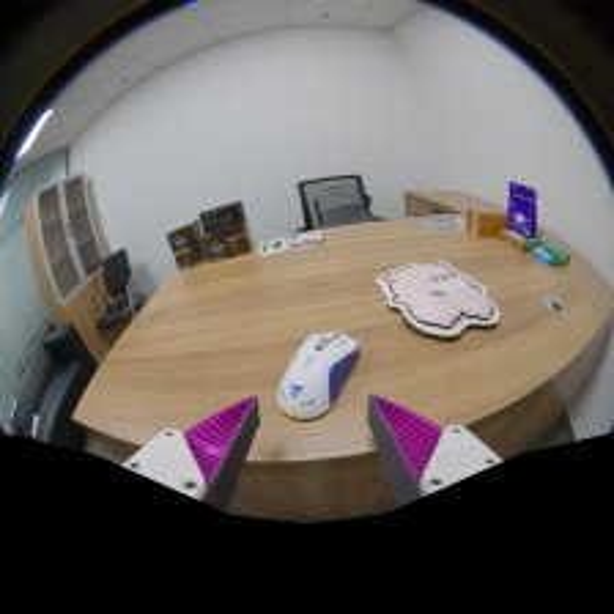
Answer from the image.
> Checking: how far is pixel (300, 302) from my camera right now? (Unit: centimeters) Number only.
42.3
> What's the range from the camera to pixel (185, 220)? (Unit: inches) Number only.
69.5
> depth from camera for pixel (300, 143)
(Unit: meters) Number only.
1.501
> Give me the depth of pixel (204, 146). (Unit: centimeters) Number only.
145.3
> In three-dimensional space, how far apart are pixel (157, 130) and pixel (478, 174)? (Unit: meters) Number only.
2.670
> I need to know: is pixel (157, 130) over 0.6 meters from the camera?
yes
